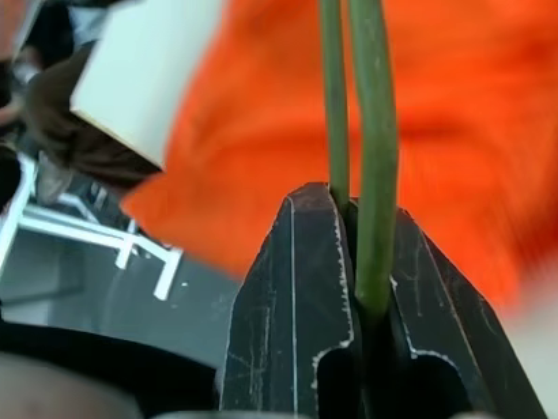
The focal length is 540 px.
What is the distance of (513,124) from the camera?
0.183 m

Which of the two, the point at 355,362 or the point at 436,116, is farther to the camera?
the point at 436,116

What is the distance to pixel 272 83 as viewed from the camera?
332mm

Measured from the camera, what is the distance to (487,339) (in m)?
0.060

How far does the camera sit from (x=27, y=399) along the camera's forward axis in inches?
11.09

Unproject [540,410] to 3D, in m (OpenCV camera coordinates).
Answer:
(0.027, 0.021, 0.056)

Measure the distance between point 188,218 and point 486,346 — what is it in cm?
31.5

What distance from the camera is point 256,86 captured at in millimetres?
343

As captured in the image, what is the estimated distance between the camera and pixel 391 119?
2.44 inches

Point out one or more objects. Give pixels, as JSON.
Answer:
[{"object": "wire", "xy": [364, 49]}]

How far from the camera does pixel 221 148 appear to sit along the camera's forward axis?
13.52 inches

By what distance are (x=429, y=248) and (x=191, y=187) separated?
0.309 meters

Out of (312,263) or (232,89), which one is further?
(232,89)

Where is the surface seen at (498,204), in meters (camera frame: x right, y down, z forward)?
(0.075, -0.002, 0.180)

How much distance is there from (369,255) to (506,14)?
183 millimetres

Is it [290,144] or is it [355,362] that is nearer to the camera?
[355,362]

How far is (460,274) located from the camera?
0.222ft
